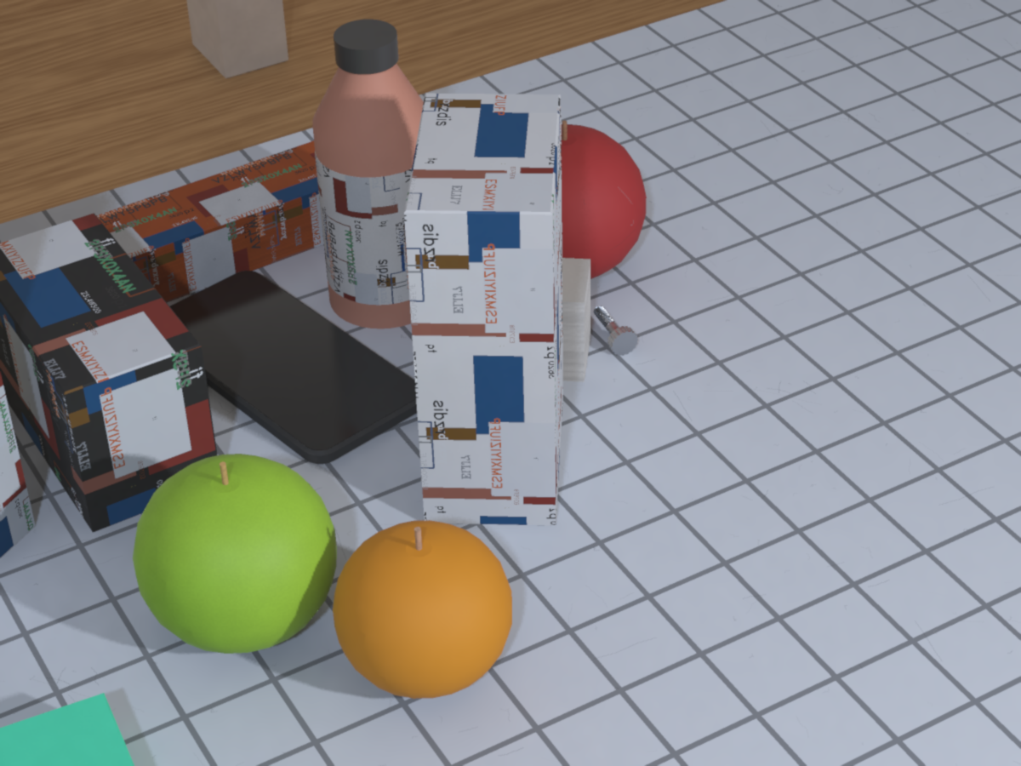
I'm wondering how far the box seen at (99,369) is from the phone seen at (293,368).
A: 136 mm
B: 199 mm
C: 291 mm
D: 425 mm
A
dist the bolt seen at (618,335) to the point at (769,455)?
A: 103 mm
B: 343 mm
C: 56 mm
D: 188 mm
A
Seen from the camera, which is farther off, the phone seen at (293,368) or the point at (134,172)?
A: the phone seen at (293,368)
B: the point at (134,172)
B
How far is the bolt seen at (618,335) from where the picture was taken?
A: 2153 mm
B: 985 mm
B
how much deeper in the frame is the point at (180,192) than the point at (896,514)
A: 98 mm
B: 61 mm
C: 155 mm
C
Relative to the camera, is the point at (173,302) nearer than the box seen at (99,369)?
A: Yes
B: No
B
